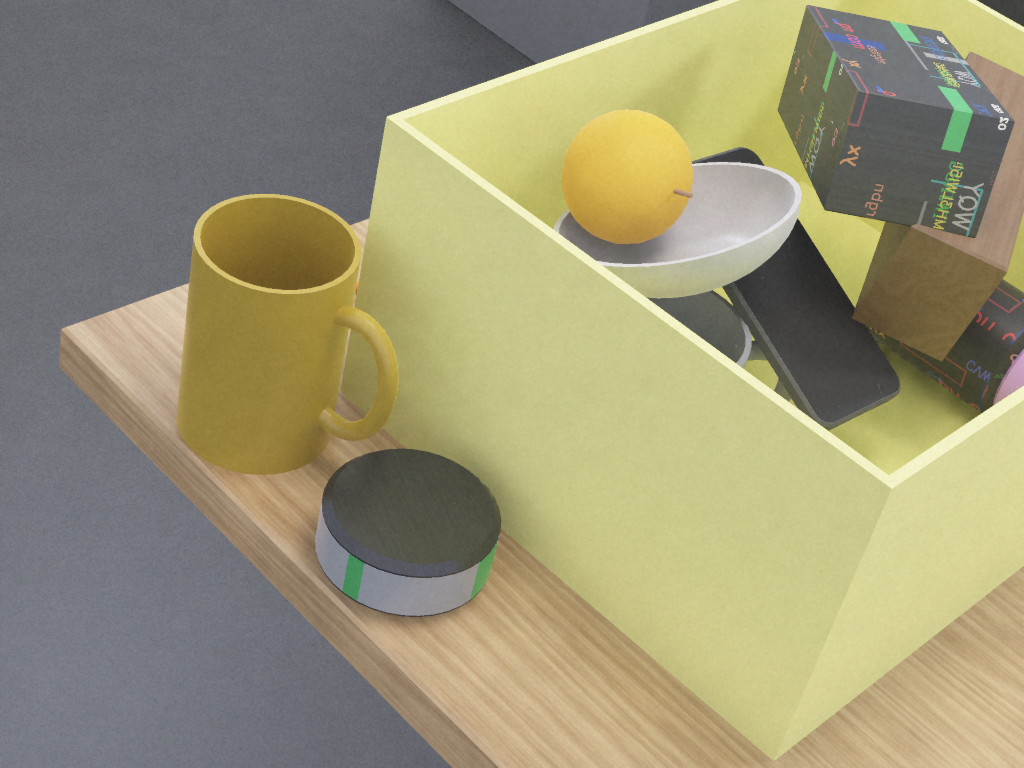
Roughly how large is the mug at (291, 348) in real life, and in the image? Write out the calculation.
Real size ~ 13.4 cm
Opposite edges: (280, 472), (306, 200)
Size in the image = sqrt((306 - 280)**2 + (472 - 200)**2) = 273 px
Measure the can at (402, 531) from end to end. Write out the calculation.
Real size ~ 8.3 cm
Opposite edges: (319, 516), (495, 548)
Size in the image = sqrt((495 - 319)**2 + (548 - 516)**2) = 179 px
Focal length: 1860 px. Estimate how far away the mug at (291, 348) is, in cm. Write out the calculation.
Distance = focal length * real size / size in the image = 1860 * 13.4 / 273 = 91.3 cm
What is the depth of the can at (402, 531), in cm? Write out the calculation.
Distance = focal length * real size / size in the image = 1860 * 8.3 / 179 = 86.2 cm
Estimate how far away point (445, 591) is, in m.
0.852
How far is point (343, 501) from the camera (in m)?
0.862
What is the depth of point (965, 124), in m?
0.893
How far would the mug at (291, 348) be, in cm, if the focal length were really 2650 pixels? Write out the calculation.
Distance = focal length * real size / size in the image = 2650 * 13.4 / 273 = 130.1 cm
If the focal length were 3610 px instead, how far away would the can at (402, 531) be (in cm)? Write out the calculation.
Distance = focal length * real size / size in the image = 3610 * 8.3 / 179 = 167.4 cm
